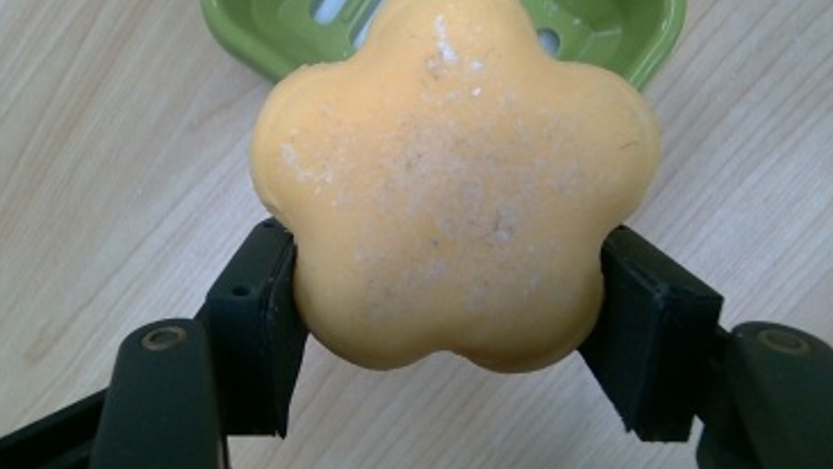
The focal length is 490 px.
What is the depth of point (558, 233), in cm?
7.8
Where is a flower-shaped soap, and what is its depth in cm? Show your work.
Position in the image: (456, 153)
Opposite edges: (292, 73), (597, 307)
Span in pixels = sqrt((597 - 292)^2 + (307 - 73)^2) = 384 px
True span ≈ 6.5 cm
Depth = focal length * true span / span in pixels = 490 * 6.5 / 384 = 8.3 cm
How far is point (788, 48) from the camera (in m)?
0.169
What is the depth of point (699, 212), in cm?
17.5
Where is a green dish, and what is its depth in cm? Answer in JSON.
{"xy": [287, 14], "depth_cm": 17.1}
